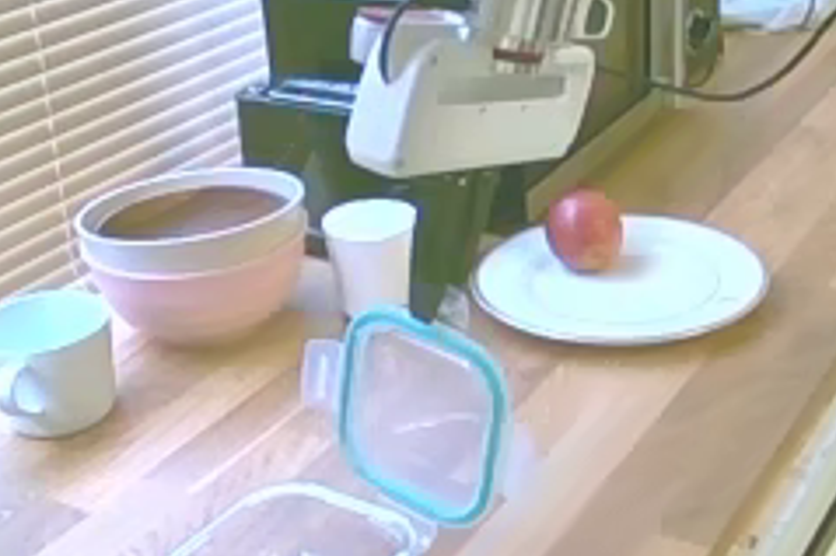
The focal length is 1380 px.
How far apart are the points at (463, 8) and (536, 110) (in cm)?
10.0
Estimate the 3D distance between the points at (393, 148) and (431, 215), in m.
0.10
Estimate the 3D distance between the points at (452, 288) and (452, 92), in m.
0.13
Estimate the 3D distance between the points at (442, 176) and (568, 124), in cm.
10.9
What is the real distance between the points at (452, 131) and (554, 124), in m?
0.11
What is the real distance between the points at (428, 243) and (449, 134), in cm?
8.8
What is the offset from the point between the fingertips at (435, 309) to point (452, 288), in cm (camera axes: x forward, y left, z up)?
-1.4, -1.1, 1.3
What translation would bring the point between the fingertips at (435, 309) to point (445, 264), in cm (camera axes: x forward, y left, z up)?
-2.7, -0.6, 2.7
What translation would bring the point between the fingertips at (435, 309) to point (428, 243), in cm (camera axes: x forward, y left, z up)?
-2.4, 0.4, 3.9
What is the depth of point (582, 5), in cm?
76.9
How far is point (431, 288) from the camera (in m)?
0.83
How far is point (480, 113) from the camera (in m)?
0.77
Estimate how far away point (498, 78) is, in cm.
77.5
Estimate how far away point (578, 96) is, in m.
0.85
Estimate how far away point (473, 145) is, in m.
0.77
